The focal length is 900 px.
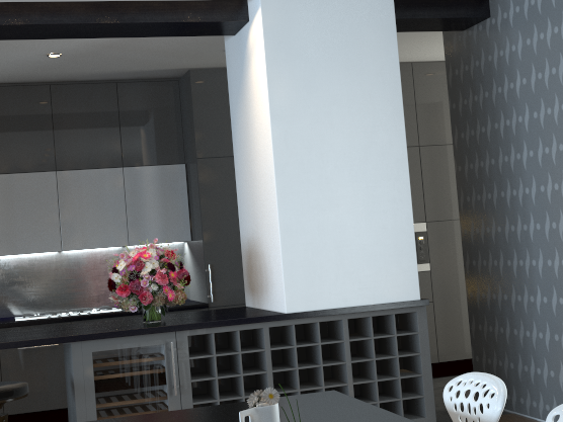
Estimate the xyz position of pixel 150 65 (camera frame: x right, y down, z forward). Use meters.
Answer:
(-1.13, -1.25, 7.67)

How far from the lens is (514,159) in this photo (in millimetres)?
6424

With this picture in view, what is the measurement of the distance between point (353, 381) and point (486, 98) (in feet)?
7.70

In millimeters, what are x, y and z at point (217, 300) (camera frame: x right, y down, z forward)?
(-568, 784, 7890)

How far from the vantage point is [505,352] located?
22.1 feet

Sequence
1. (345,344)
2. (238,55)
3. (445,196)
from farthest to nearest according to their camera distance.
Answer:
(445,196) > (238,55) > (345,344)

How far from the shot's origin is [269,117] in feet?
18.9

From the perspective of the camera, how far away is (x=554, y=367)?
6150 millimetres

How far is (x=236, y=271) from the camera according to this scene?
313 inches

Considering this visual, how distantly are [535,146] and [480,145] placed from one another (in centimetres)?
71

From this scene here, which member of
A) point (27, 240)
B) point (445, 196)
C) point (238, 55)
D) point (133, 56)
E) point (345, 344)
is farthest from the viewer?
point (445, 196)

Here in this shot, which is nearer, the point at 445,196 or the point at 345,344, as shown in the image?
the point at 345,344

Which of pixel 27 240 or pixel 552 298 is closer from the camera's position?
pixel 552 298

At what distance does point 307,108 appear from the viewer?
5.84 meters

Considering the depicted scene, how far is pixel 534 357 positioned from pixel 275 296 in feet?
6.29

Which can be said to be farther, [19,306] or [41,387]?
[19,306]

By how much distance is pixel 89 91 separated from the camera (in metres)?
8.07

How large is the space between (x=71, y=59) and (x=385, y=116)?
8.92 feet

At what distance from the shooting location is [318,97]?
231 inches

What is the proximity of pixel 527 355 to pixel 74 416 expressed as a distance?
10.4 feet

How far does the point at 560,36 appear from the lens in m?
5.83

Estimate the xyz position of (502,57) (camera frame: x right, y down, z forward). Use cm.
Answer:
(157, -110, 648)

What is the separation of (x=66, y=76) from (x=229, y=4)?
239 centimetres
